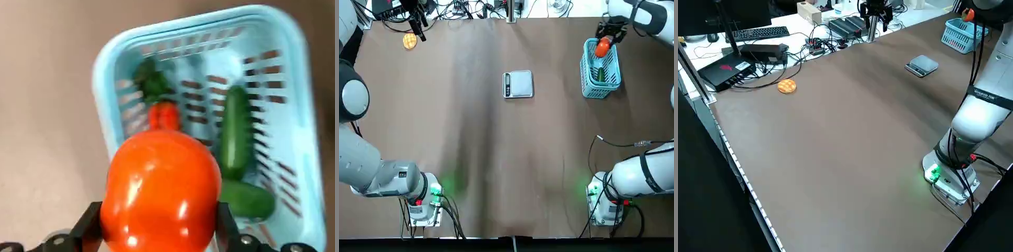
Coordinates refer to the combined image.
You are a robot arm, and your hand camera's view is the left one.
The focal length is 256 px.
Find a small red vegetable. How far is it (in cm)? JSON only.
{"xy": [163, 114], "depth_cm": 35.9}
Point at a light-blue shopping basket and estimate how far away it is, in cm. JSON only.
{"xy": [105, 72], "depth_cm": 23.7}
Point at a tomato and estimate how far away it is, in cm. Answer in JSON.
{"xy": [161, 198], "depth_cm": 13.1}
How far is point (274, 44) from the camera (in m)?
0.263
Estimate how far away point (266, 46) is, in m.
0.280
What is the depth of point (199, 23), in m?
0.235
